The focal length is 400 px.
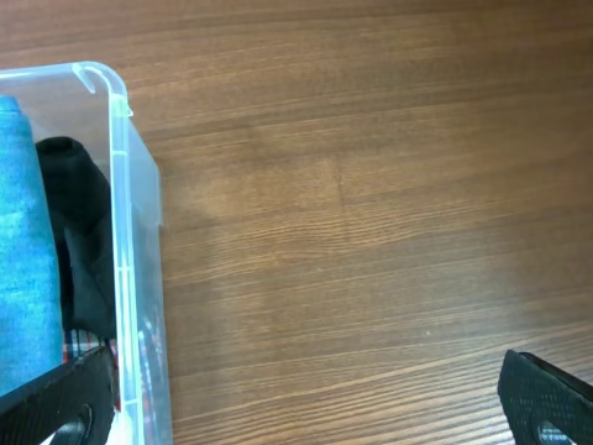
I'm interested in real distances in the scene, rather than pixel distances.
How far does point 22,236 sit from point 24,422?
0.866ft

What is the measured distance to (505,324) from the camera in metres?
0.38

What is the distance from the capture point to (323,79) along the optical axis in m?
0.44

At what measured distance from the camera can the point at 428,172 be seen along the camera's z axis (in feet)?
1.37

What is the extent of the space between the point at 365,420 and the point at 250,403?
10.6 centimetres

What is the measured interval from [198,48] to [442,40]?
0.28 metres

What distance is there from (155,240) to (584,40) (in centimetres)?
53.7

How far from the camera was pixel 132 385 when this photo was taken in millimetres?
249

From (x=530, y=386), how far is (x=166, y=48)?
0.48m

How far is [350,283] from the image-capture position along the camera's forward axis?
1.280 feet

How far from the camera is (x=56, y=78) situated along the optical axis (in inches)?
11.68

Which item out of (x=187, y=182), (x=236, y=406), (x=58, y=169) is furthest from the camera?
(x=187, y=182)

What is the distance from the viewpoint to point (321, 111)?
0.43m

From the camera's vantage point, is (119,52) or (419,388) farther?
(119,52)

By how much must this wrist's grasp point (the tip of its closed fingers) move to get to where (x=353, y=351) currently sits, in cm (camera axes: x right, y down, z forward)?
(5.0, 8.7, 28.0)

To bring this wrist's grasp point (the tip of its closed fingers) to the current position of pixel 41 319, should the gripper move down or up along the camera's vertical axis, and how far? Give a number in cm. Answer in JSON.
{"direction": "down", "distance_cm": 3.3}

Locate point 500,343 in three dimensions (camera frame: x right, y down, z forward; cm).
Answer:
(19.8, 11.7, 37.6)

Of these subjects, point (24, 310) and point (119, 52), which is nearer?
point (24, 310)

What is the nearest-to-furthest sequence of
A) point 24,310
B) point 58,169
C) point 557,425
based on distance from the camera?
point 557,425 → point 24,310 → point 58,169

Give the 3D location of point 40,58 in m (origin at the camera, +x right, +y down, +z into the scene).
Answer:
(-0.279, -0.179, 0.449)

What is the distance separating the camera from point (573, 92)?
441mm

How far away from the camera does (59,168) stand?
0.32 m

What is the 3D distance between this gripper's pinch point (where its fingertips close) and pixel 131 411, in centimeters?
20.0

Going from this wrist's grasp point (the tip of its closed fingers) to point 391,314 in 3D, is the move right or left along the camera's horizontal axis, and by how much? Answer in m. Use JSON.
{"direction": "right", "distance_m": 0.087}

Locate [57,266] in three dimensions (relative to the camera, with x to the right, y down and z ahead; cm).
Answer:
(-17.6, 3.2, 30.5)

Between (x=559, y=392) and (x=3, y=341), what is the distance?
0.32 meters
